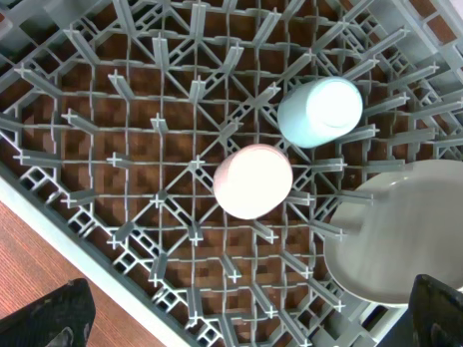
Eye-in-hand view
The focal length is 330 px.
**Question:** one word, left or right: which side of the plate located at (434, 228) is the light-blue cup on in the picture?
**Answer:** left

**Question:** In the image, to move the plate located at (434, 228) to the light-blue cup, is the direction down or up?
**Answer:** up

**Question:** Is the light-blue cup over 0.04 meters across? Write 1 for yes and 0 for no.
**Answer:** 1

